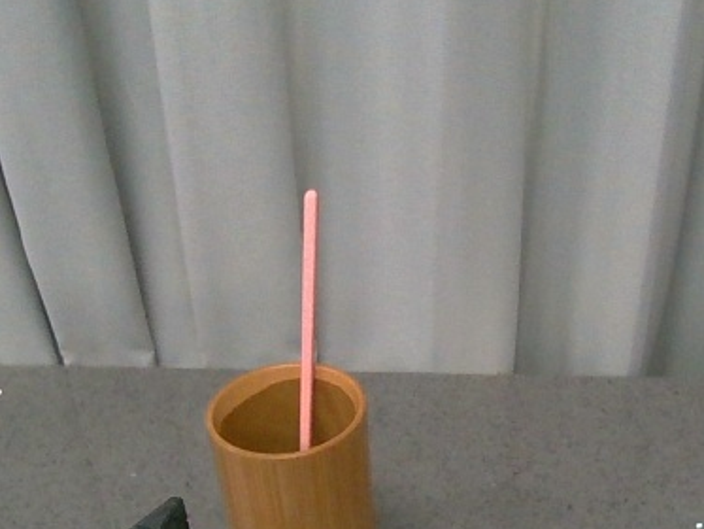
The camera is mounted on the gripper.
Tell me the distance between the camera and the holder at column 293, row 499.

Approximately 35.8 centimeters.

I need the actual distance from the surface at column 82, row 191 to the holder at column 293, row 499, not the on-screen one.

Approximately 34.1 centimeters.

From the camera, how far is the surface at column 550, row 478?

Approximately 51.0 centimeters.

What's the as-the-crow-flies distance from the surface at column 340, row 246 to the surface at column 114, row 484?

Approximately 25.1 centimeters.

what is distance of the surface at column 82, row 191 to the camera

Approximately 59.8 centimeters.

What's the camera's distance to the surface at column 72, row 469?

Approximately 55.1 centimeters.

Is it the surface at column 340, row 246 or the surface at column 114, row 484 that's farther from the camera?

The surface at column 340, row 246.

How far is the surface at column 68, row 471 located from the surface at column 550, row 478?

Approximately 34.7 centimeters.

